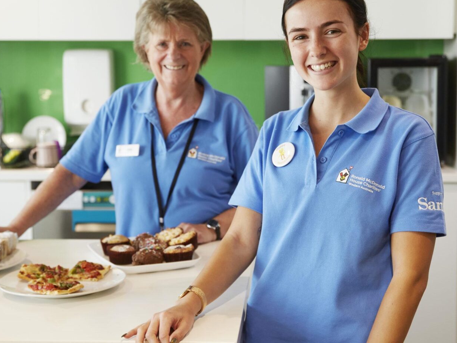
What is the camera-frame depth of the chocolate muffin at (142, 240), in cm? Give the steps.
Opposite edges: (132, 245), (153, 235)
Actual size parallel to the image plane ≈ 6.3 cm
Apparent size = √((153 - 132)² + (245 - 235)²) = 23 px
Focal length ≈ 590 px
Distance from the camera = focal length · actual size / apparent size = 590 · 6.3 / 23 = 161.6 cm
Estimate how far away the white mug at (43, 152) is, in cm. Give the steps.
Opposite edges: (29, 155), (60, 155)
Actual size parallel to the image plane ≈ 16.9 cm
Apparent size = 60 - 29 = 31 px
Distance from the camera = focal length · actual size / apparent size = 590 · 16.9 / 31 = 321.6 cm
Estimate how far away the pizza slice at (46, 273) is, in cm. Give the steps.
Opposite edges: (18, 273), (68, 269)
Actual size parallel to the image plane ≈ 11.9 cm
Apparent size = √((68 - 18)² + (273 - 269)²) = 50 px
Distance from the camera = focal length · actual size / apparent size = 590 · 11.9 / 50 = 140.4 cm
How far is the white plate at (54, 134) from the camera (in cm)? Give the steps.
Opposite edges: (22, 130), (66, 138)
Actual size parallel to the image plane ≈ 27.3 cm
Apparent size = √((66 - 22)² + (138 - 130)²) = 45 px
Distance from the camera = focal length · actual size / apparent size = 590 · 27.3 / 45 = 357.9 cm
